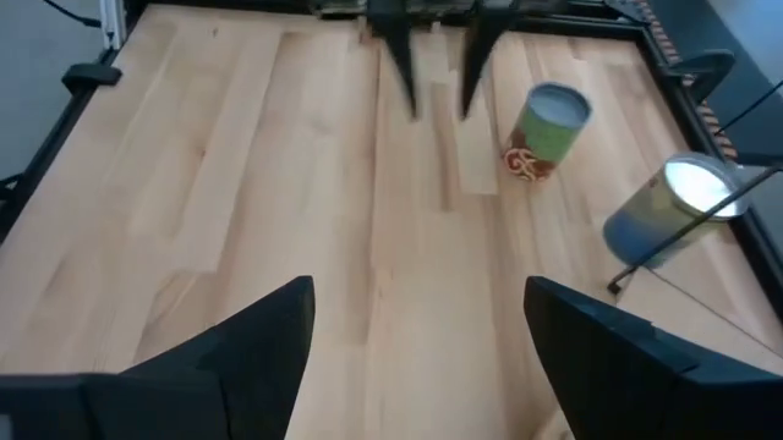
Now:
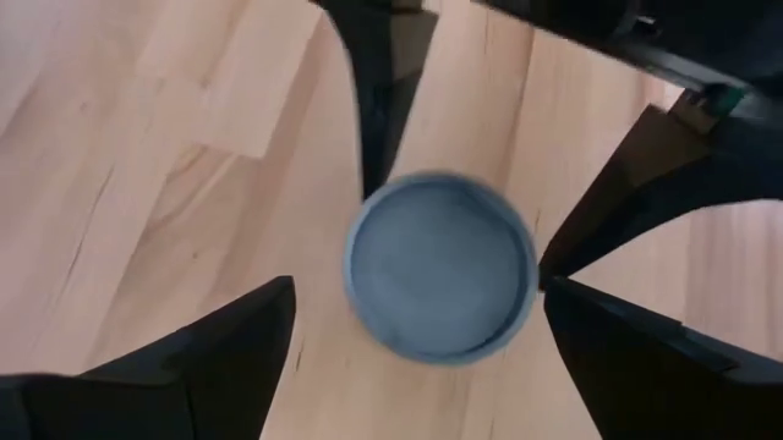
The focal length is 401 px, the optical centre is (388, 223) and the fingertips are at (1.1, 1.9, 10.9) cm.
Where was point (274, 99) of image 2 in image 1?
[219, 234]
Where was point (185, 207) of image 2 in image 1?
[168, 311]
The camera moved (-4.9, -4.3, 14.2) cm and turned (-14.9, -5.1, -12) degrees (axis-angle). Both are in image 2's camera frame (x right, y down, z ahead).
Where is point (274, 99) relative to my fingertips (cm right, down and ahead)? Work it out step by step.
In image 1: (219, 234)
Lens distortion: small
Without the rotation = (219, 234) rotated by (14.9, 5.1, 12) degrees = (266, 98)
Parallax in x = 266 - 274 = -8 px, too small to triangulate
Depth by eye ≈ 23.3 cm
Right of the camera = (x - centre x) × depth / focal length = (274 - 388) × 23.3 / 401 = -6.6 cm
Down from the camera = (y - centre y) × depth / focal length = (99 - 223) × 23.3 / 401 = -7.2 cm
From the fingertips = (right, down, depth) - fingertips = (-6.6, -7.2, 23.3) - (1.1, 1.9, 10.9) = (-7.7, -9.1, 12.4) cm
If I closed now, would that point be between the fingertips? no
